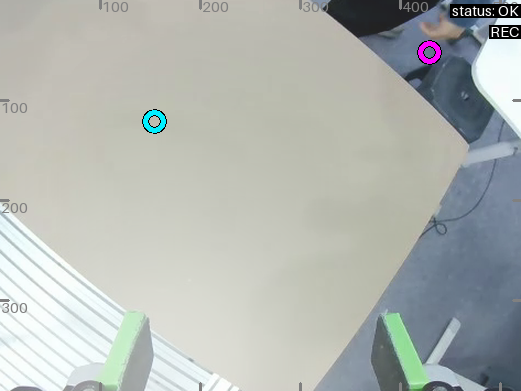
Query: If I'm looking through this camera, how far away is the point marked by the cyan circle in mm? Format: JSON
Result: {"estimate_mm": 591}
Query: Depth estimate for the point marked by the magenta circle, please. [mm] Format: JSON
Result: {"estimate_mm": 1755}
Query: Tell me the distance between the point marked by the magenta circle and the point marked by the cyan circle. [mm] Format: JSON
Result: {"estimate_mm": 1644}
